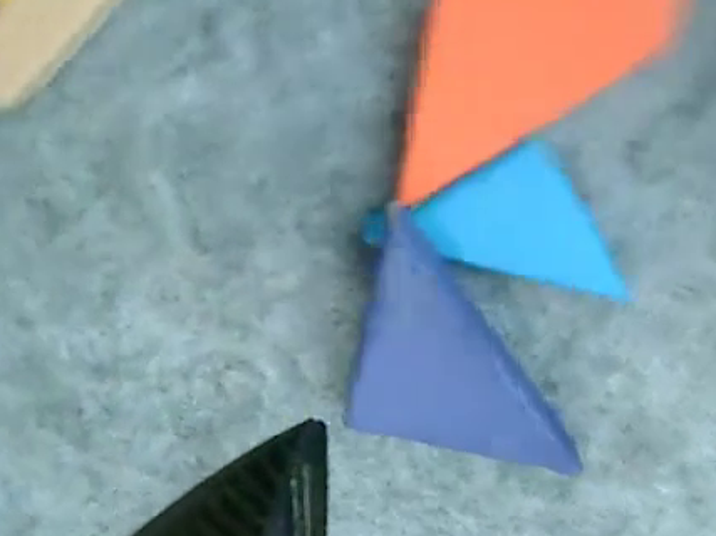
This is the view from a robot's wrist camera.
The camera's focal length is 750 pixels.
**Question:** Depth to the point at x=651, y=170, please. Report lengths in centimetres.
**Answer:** 13.3 cm

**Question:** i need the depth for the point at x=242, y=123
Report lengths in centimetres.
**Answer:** 13.4 cm

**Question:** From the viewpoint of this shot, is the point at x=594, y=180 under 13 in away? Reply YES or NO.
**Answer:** YES

